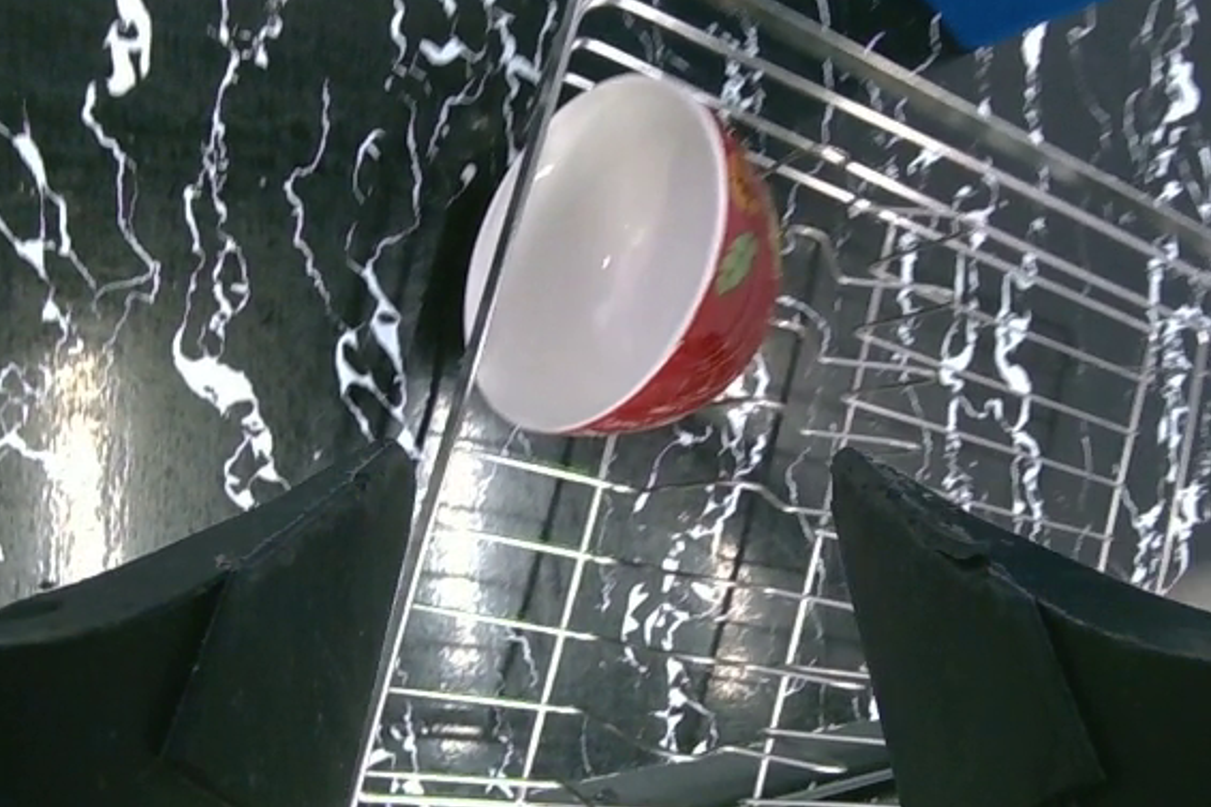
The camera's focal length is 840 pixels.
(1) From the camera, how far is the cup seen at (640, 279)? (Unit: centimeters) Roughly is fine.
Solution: 25cm
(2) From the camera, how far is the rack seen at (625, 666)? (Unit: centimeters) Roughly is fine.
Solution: 36cm
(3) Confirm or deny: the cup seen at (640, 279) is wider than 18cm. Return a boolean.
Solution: False
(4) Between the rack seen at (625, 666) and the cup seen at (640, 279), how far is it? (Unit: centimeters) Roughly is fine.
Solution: 20cm
